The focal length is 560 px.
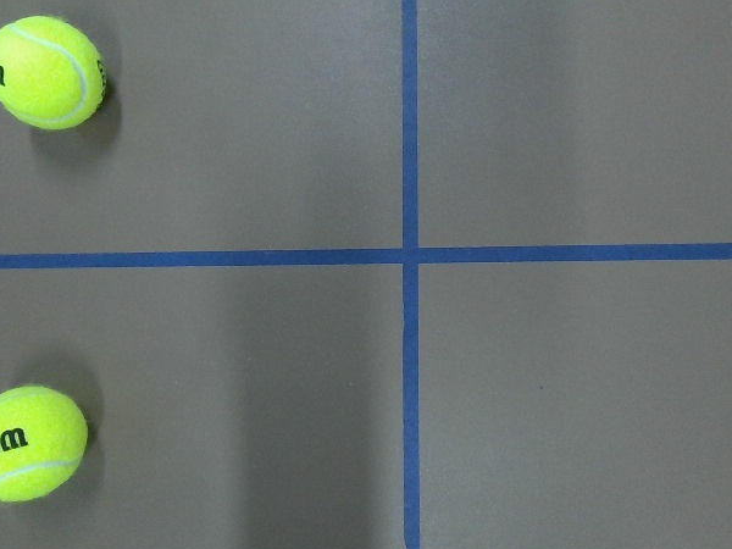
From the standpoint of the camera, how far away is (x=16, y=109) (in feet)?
1.139

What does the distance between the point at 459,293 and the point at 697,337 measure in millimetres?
149

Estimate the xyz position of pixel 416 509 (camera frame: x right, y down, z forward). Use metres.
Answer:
(0.032, 0.150, 0.361)

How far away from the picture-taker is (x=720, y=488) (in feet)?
1.125

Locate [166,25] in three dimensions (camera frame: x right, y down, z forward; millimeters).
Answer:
(-140, -175, 393)

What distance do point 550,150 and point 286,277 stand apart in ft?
0.629

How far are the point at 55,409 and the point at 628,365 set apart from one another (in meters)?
0.356

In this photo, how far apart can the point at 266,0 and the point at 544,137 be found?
0.692ft

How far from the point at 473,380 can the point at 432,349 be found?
3.3cm

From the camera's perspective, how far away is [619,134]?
357mm

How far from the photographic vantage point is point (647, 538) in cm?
34.6

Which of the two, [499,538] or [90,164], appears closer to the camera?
[499,538]

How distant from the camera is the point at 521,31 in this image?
1.204ft

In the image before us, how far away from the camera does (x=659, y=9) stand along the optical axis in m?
0.358

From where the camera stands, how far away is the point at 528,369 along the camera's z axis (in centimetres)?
35.8

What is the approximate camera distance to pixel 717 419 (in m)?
0.345

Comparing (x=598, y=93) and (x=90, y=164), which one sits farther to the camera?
(x=90, y=164)

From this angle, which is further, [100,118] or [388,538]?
[100,118]

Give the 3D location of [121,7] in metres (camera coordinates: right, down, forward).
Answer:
(-0.173, -0.189, 0.398)

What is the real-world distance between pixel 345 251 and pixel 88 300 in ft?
0.599

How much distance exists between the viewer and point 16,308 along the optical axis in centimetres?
39.6
